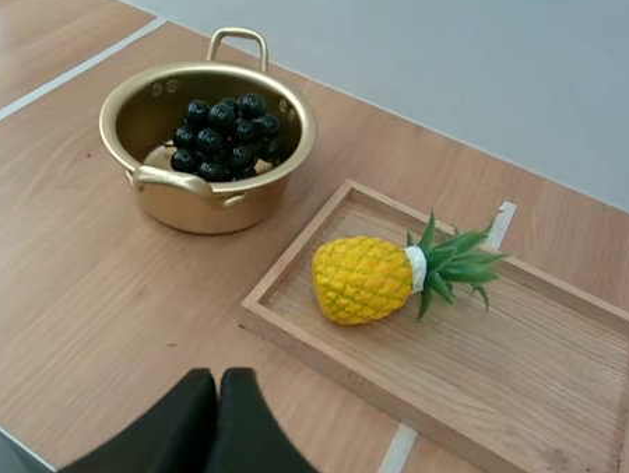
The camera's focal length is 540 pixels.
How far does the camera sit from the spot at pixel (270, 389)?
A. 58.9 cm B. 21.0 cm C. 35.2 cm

C. 35.2 cm

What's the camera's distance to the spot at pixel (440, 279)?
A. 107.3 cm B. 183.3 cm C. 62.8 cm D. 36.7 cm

D. 36.7 cm

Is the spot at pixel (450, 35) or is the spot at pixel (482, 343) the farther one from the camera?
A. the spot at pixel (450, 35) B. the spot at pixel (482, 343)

A. the spot at pixel (450, 35)

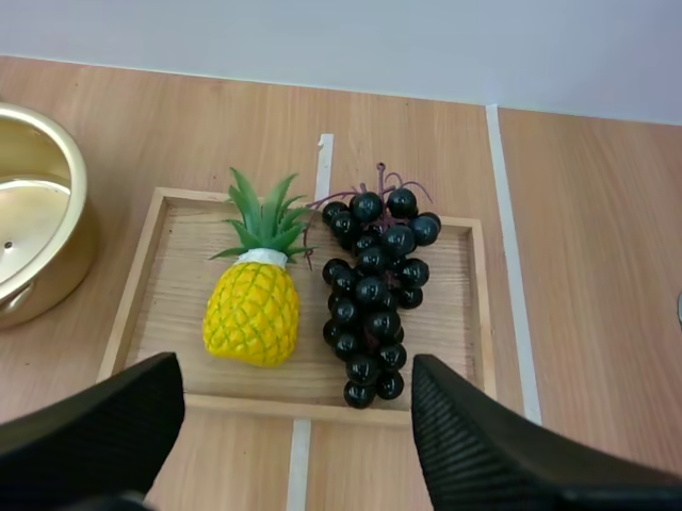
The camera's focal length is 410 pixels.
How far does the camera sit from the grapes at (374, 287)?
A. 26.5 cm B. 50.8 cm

A. 26.5 cm

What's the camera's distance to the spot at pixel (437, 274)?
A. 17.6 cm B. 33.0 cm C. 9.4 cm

B. 33.0 cm

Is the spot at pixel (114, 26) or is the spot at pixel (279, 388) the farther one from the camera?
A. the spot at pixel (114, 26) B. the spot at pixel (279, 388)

A. the spot at pixel (114, 26)

